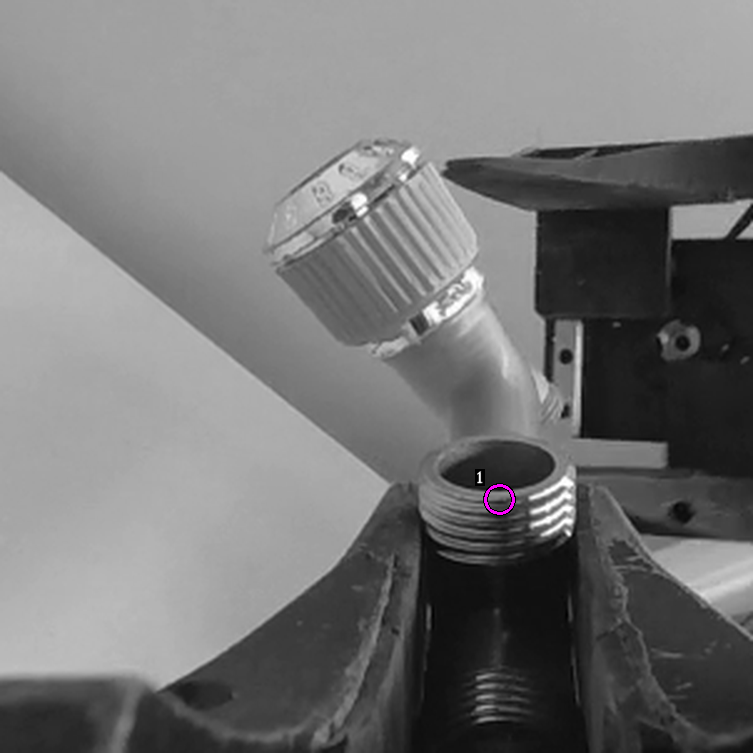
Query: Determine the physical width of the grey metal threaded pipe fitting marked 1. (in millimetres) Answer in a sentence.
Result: The real-world width of the grey metal threaded pipe fitting marked 1 is close to 20 mm.
